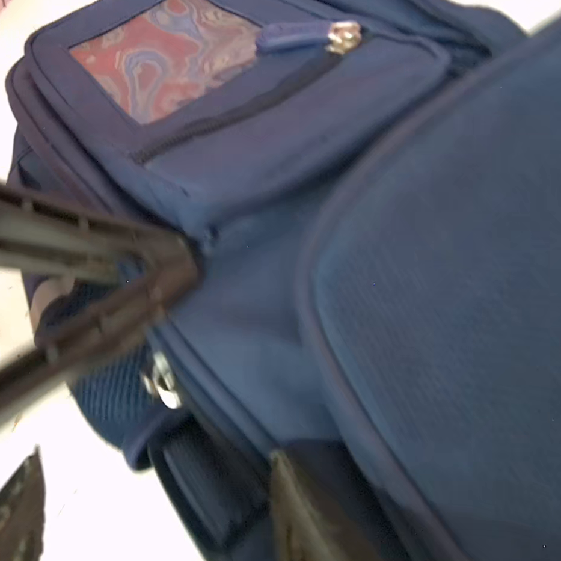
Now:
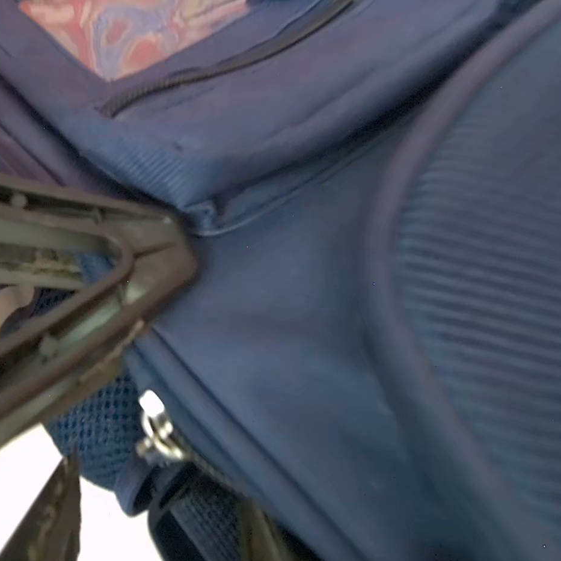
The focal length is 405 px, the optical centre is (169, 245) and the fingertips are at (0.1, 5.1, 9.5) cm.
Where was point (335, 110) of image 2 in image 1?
[298, 166]
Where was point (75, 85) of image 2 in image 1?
[116, 131]
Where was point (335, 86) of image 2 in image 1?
[301, 145]
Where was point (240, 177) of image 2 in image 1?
[229, 213]
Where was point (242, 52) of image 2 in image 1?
[246, 103]
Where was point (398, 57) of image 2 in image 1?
[355, 119]
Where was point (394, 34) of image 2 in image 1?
[361, 95]
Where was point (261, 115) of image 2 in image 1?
[248, 167]
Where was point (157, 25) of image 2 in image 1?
[183, 71]
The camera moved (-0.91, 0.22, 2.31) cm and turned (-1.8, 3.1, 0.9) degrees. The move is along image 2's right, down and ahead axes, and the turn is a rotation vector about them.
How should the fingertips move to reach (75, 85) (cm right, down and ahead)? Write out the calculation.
In image 1: (116, 131)
Lens distortion: small
Corrected for the turn = (116, 131) rotated by (1.8, -3.1, -0.9) degrees = (91, 117)
Shift in y = 117 - 85 = 32 px
Pixels from centre = 117 - 245 = -128 px
Depth = (focal length * move down - pixels from centre * move ahead) / shift = (405 * 0.22 - (-128) * 2.31) / 32 = (89.1 - (-295.68)) / 32 = 384.78 / 32 = 12.0 cm
Right of the camera ≈ -2.8 cm
Down from the camera ≈ -4.4 cm
From the fingertips = (right, down, depth) - fingertips = (-2.8, -4.4, 12.0) - (0.1, 5.1, 9.5) = (-2.9, -9.5, 2.5) cm
Is that point where the fingertips would close? no
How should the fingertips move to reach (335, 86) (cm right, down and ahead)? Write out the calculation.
In image 1: (301, 145)
Lens distortion: small
Corrected for the turn = (301, 145) rotated by (1.8, -3.1, -0.9) degrees = (276, 131)
Shift in x = 276 - 335 = -59 px
Pixels from centre = 276 - 169 = 107 px
Depth = (focal length * move right - pixels from centre * move ahead) / shift = (405 * (-0.91) - 107 * 2.31) / (-59) = (-368.55 - 247.17) / (-59) = -615.72 / (-59) = 10.4 cm
Right of the camera ≈ 4.3 cm
Down from the camera ≈ -3.8 cm
From the fingertips = (right, down, depth) - fingertips = (4.3, -3.8, 10.4) - (0.1, 5.1, 9.5) = (4.2, -8.9, 0.9) cm
Is that point where the fingertips would close? no
